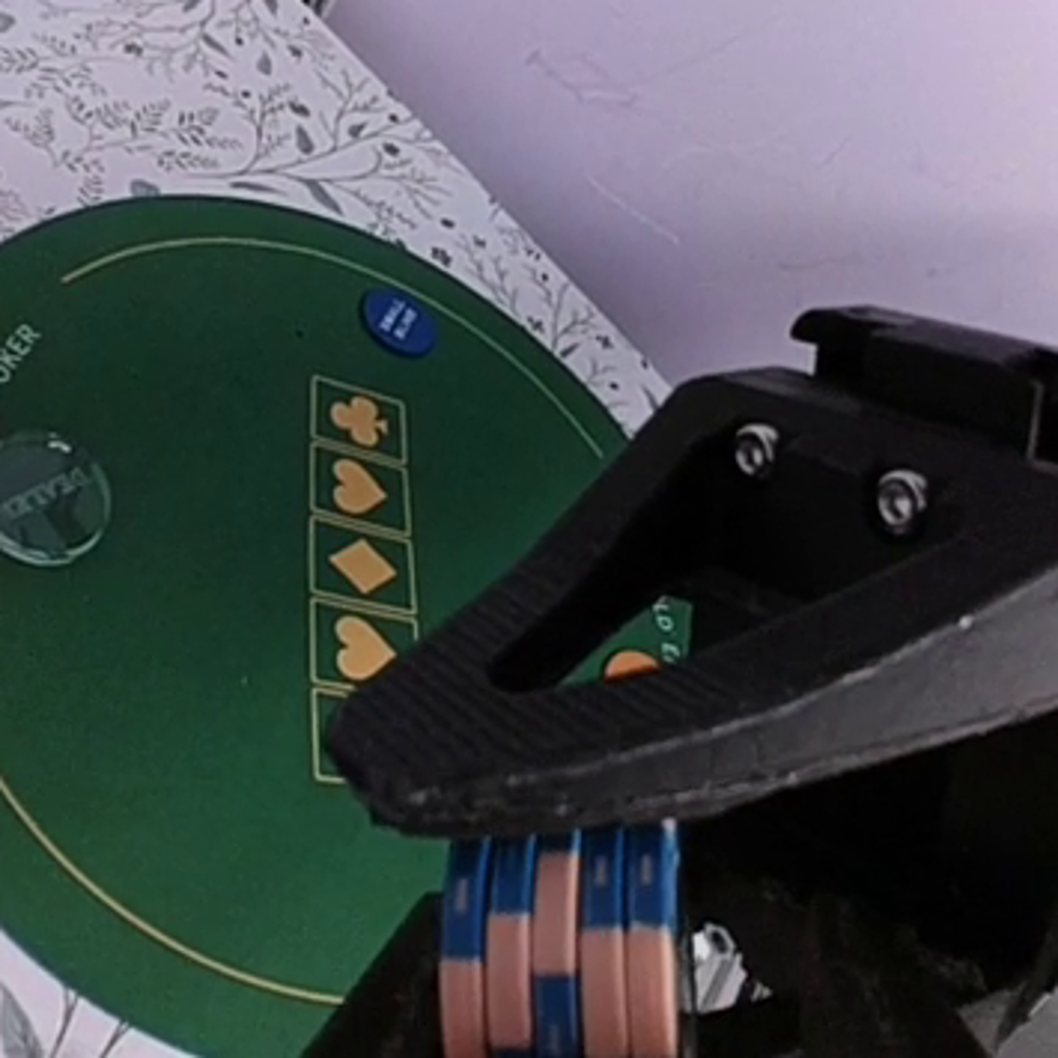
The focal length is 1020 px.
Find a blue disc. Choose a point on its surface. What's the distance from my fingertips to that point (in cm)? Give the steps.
Where the fingertips would meet: pixel (647, 938), depth ≈ 9.4 cm
Blue disc: pixel (394, 317), depth ≈ 59.3 cm
Forward = object depth - fingertip depth = 59.3 - 9.4 = 49.9 cm
Right of the fingertips ≈ -14.9 cm
Down from the fingertips ≈ -11.6 cm
Distance = √(forward² + right² + down²) = √(49.9² + (-14.9)² + (-11.6)²) = 53.4 cm
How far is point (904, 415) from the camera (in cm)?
12.6
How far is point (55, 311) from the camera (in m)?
0.43
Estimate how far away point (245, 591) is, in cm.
42.2
